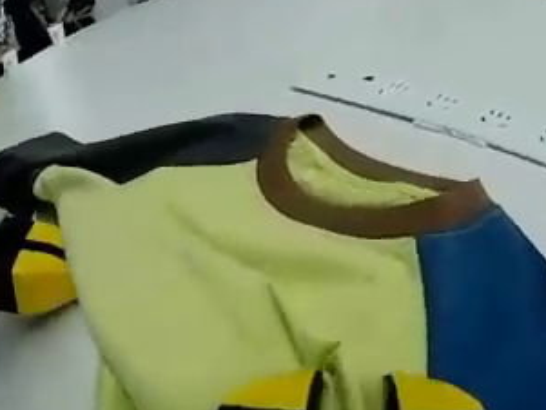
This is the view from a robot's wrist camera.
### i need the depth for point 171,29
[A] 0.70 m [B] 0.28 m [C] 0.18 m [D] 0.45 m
[A]

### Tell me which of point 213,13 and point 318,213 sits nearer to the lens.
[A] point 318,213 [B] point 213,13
[A]

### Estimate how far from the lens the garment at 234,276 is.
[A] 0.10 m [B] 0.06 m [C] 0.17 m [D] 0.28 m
[C]

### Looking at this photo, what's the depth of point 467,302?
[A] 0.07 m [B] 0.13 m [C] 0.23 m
[B]

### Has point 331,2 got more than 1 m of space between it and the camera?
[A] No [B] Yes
[A]

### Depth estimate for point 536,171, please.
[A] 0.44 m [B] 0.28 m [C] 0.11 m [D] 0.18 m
[D]

